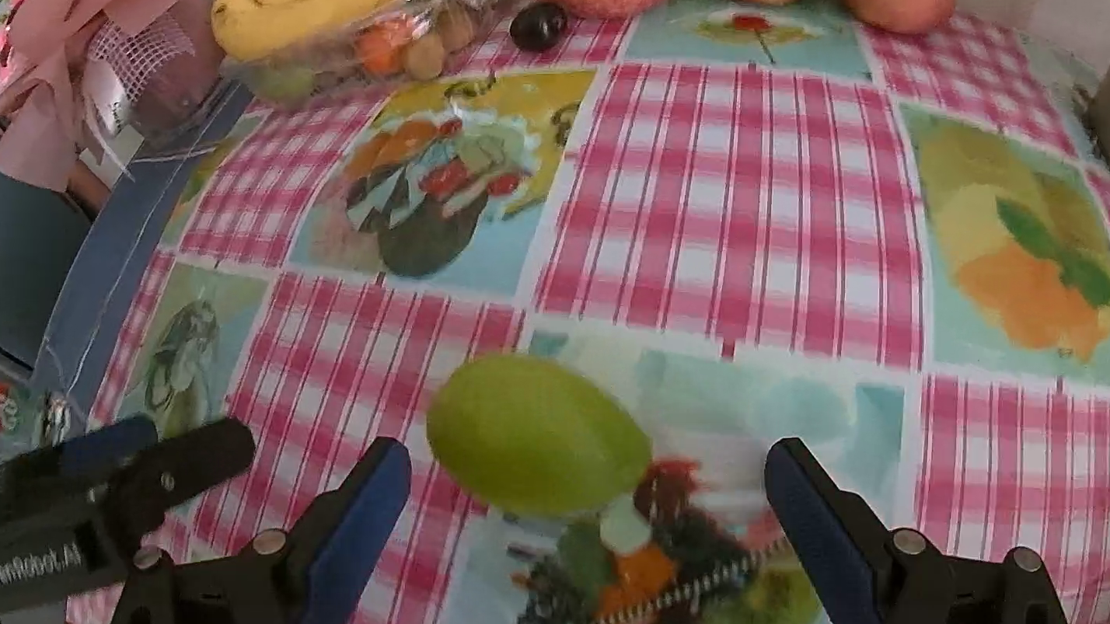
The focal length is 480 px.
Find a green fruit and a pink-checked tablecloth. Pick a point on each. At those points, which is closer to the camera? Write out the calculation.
Green fruit: at (535, 436), depth ≈ 9.8 cm
Pink-checked tablecloth: at (741, 183), depth ≈ 14.9 cm
Compare the depths: 9.8 < 14.9
Answer: green fruit
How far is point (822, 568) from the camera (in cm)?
7.6
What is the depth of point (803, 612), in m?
0.10
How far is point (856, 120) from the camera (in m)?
0.15
